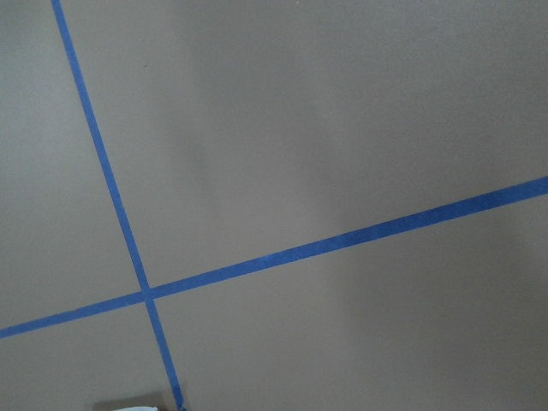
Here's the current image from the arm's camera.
Which one is farther, camera-wise: the surface at (98, 311) or the surface at (268, 280)?
Answer:
the surface at (98, 311)
Which of the surface at (362, 108) and the surface at (118, 285) is at the front, depth-wise?
Answer:
the surface at (362, 108)
Find which of the surface at (341, 128) and the surface at (56, 148) lies farther from the camera.
Answer:
the surface at (56, 148)
How far is it from the surface at (362, 108) over to the surface at (490, 358)?
Answer:
around 7.3 inches
How far is the surface at (490, 358) from me, looking through this camera?
Answer:
around 10.1 inches
How far is the surface at (98, 311) to the surface at (341, 128)?
Answer:
around 11.3 inches
